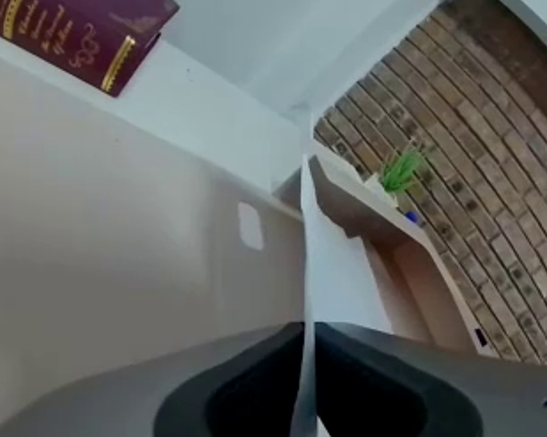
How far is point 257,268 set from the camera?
16.6cm

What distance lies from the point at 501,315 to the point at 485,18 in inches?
39.70

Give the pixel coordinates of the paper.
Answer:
[303,436]

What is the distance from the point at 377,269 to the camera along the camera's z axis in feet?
0.877

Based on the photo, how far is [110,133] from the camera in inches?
5.61

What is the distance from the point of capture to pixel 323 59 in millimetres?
686

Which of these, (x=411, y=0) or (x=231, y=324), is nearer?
(x=231, y=324)

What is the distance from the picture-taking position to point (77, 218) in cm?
10.5

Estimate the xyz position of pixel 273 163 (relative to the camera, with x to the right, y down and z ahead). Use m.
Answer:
(0.000, -0.056, 0.269)

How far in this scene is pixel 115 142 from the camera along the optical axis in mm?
142

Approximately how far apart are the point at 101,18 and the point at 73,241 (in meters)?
0.131

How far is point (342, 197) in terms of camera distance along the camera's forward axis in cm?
20.7

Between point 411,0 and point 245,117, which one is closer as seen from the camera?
point 245,117

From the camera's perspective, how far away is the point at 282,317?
15.6 centimetres

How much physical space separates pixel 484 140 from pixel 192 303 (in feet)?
3.010

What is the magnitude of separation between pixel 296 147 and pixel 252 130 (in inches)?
3.30

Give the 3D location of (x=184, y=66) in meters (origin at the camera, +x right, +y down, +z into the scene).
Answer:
(-0.099, -0.163, 0.259)

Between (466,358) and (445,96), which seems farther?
(445,96)
